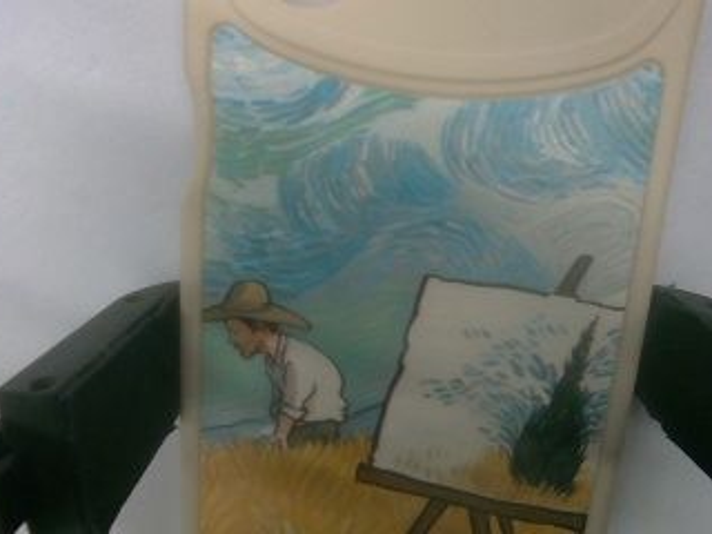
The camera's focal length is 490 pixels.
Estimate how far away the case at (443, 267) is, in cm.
7.7
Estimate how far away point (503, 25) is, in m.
0.07
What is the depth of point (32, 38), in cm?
9.2
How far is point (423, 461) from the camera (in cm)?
8.0
